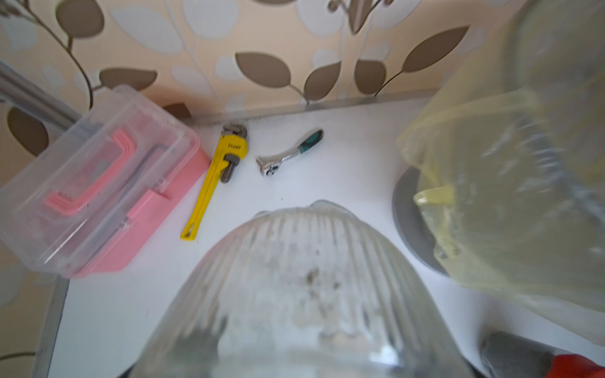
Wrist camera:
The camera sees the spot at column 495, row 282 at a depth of 7.4 in.
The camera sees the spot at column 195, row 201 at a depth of 16.2 in.
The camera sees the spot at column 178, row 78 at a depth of 15.9 in.
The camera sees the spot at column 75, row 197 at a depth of 11.4 in.
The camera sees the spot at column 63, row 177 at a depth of 11.8 in.
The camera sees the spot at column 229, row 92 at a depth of 17.5 in.
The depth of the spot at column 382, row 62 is 16.8 in.
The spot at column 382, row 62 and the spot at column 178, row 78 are 15.8 in apart.
